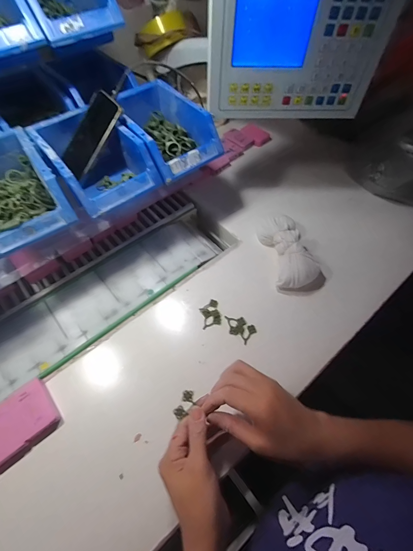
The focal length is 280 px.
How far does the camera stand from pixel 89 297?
46.6 centimetres

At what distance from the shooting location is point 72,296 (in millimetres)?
468

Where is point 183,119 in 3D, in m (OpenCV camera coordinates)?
(-0.041, -0.278, 0.492)

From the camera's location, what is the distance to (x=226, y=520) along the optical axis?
0.925 ft

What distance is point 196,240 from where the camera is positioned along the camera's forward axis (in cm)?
53.5

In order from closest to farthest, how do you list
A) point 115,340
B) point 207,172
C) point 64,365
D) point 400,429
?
point 400,429 < point 64,365 < point 207,172 < point 115,340

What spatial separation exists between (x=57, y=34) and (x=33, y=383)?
496 mm

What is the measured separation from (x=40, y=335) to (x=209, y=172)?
467mm

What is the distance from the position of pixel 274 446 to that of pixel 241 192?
0.477 meters

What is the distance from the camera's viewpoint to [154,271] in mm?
496

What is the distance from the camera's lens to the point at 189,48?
54.3 cm

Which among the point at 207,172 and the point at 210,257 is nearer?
the point at 210,257

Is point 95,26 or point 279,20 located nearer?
point 279,20

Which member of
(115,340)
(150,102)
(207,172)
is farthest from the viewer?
(115,340)

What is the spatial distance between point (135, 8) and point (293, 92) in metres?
0.558

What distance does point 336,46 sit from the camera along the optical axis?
1.278 ft

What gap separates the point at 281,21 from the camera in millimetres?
368

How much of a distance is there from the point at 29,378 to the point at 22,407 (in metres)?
0.041

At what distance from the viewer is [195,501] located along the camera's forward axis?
0.263 m

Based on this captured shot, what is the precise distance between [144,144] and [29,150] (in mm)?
160

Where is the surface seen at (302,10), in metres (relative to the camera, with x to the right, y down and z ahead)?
(0.125, -0.345, 0.360)

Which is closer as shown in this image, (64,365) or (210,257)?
(64,365)

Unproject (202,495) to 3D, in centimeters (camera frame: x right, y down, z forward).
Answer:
(-0.4, 21.2, 26.8)
